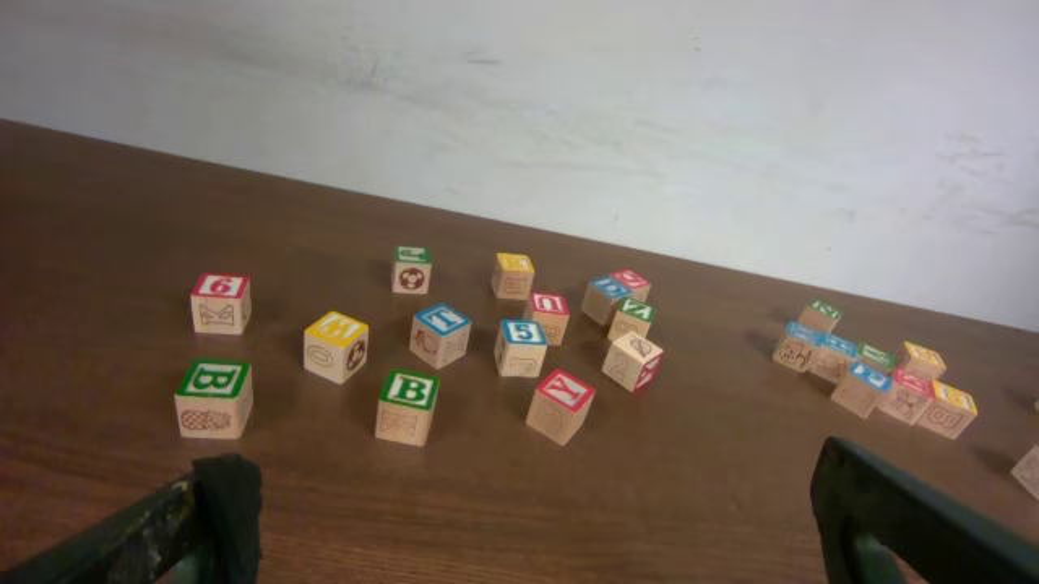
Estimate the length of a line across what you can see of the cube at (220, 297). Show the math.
Real size ≈ 4.0 cm
Endpoints: (220, 274), (220, 333)
Size in the image = 333 - 274 = 59 px
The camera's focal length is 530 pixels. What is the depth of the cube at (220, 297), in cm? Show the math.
Depth = focal length · real size / size in the image = 530 · 4.0 / 59 = 35.9 cm
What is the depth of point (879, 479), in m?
0.072
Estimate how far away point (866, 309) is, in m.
0.638
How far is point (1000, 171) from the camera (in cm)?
58.8
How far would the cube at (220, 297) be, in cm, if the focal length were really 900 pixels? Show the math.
Depth = focal length · real size / size in the image = 900 · 4.0 / 59 = 61.0 cm
